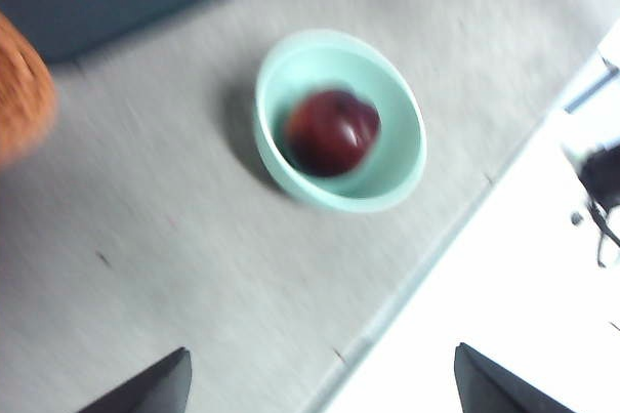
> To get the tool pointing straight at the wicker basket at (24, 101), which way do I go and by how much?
left 13.5 cm, up 5.9 cm
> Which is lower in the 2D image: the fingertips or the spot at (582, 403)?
the spot at (582, 403)
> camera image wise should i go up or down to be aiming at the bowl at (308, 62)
up
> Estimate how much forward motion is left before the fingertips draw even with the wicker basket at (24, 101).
11.3 cm
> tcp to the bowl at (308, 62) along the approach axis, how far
23.7 cm
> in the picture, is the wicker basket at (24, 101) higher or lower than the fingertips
higher
